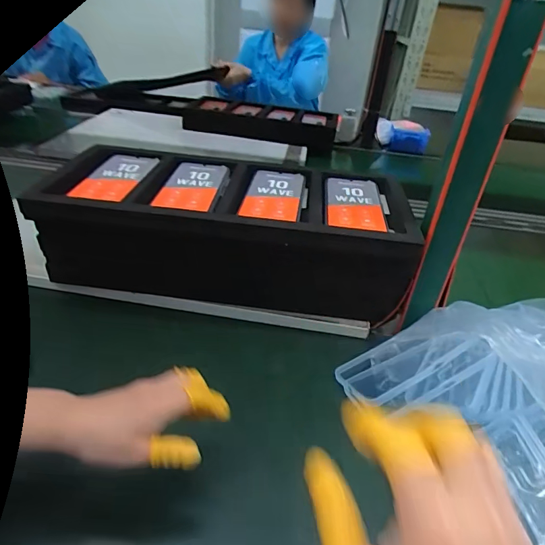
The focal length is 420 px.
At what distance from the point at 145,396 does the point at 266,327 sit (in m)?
0.264

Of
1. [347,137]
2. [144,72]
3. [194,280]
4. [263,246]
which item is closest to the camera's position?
[263,246]

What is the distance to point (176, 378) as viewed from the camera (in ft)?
1.257

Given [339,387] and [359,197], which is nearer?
[339,387]

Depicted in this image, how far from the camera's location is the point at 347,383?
1.690 feet

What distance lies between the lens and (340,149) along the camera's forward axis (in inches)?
54.64

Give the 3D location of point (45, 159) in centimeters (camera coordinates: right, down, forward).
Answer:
(-56.3, -28.0, 104.2)

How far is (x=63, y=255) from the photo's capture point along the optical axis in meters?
0.564

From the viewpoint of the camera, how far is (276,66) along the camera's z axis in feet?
5.030

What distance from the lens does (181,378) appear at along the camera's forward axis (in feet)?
1.260

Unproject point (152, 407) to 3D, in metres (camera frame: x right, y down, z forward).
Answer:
(-0.101, 0.113, 0.353)

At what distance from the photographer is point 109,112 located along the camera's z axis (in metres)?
1.418

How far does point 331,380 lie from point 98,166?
0.435 m

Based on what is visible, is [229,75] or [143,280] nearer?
[143,280]

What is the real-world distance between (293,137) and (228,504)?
1.067 m

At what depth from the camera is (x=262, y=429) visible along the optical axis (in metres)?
0.482

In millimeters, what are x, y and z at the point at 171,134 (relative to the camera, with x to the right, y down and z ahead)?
(-319, -437, 1331)

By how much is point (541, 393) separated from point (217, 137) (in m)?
1.114

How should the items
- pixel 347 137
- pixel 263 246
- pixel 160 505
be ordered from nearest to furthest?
pixel 160 505 → pixel 263 246 → pixel 347 137

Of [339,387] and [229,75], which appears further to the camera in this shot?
[229,75]

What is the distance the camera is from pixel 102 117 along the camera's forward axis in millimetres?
1413

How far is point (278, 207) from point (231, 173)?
0.135m

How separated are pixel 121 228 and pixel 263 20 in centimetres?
177.4
